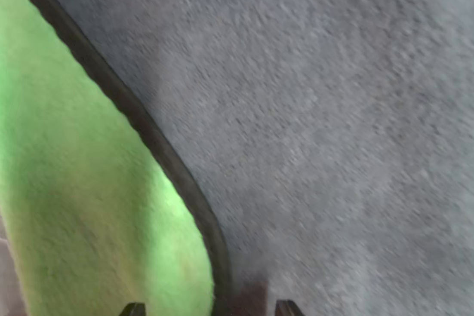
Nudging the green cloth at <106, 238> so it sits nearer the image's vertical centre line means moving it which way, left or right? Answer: right
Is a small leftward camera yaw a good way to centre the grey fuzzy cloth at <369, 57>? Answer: no
